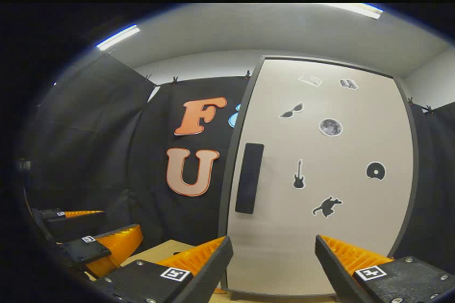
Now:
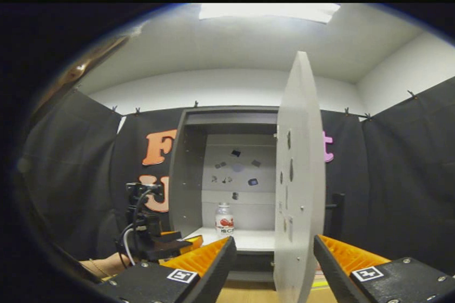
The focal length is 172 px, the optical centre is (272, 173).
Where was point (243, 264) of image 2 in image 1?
hidden
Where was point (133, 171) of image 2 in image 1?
[160, 144]
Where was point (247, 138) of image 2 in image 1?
hidden
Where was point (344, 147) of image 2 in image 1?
hidden
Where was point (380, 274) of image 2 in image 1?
on the gripper
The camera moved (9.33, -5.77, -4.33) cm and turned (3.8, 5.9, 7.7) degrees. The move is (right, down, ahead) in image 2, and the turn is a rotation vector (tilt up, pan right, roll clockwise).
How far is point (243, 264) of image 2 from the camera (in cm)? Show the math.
Same point in image 1: hidden, so can't triangulate
Depth by eye ≈ 78.4 cm
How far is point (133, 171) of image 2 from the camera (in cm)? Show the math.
Same point in image 1: (160, 144)
Lens distortion: too large to triangulate
Depth by eye ≈ 97.8 cm
